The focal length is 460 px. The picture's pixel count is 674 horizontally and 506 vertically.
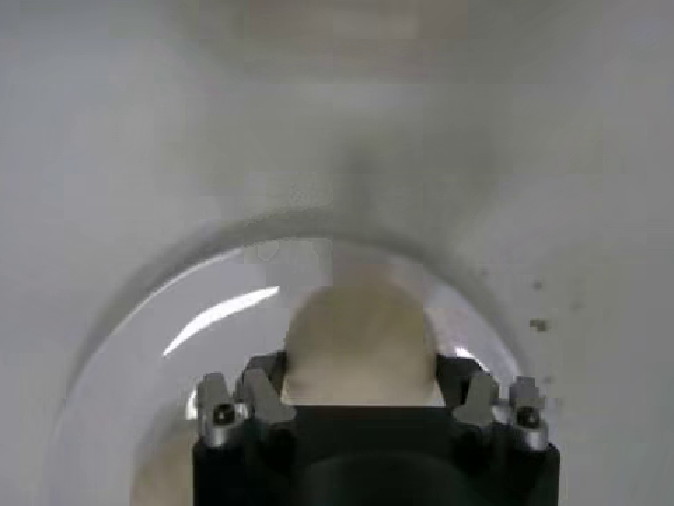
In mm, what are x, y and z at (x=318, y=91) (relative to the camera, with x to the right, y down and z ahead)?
(-14, -119, 340)

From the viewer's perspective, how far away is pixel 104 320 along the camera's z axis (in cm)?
31.4

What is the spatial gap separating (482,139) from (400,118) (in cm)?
6.6

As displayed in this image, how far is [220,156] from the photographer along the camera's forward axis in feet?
1.08

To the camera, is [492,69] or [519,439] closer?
[519,439]

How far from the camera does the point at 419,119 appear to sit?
34.7 centimetres

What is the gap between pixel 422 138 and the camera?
1.135ft

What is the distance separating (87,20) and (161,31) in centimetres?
5.2

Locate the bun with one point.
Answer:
(356, 341)

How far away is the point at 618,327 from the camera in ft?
1.15

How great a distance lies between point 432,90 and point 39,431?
0.37 m

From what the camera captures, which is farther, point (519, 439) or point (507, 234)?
point (507, 234)

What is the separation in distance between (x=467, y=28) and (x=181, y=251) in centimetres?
27.5

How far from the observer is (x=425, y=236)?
1.120 ft

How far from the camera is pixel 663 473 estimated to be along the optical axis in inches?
13.68

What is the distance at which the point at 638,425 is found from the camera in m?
0.35

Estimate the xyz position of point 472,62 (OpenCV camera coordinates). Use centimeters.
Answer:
(10.5, -14.8, 35.4)

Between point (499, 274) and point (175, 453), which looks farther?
point (499, 274)
